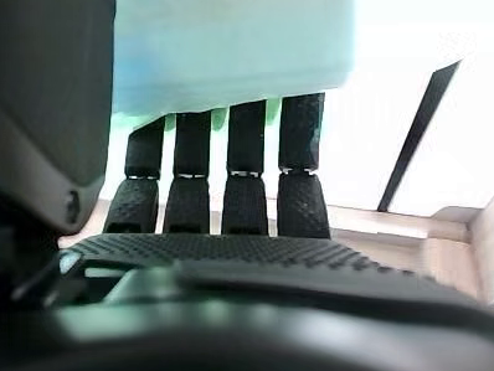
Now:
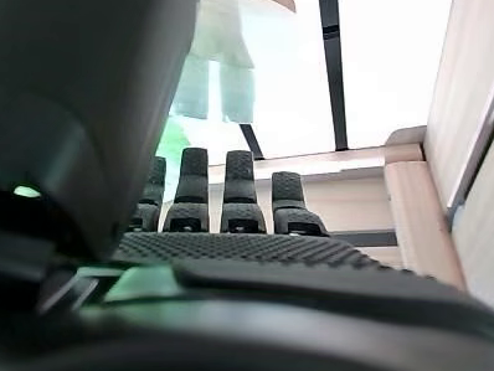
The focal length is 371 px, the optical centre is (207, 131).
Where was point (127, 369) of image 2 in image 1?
on the gripper
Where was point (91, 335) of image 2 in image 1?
on the gripper
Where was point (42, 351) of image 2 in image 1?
on the gripper
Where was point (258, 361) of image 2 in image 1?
on the gripper
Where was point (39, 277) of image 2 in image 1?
on the gripper
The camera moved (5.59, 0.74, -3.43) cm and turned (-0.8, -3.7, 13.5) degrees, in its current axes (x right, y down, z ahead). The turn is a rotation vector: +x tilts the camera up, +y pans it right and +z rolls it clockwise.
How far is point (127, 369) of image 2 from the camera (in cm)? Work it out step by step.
Same point in image 1: it moves with the camera, so can't triangulate
Estimated depth ≈ 4.5 cm
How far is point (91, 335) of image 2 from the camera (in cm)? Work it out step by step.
Same point in image 1: it moves with the camera, so can't triangulate
Estimated depth ≈ 4.7 cm
